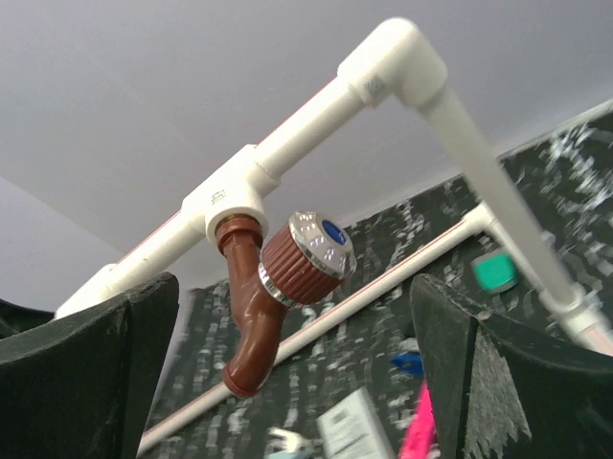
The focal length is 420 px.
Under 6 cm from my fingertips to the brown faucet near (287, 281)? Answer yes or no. Yes.
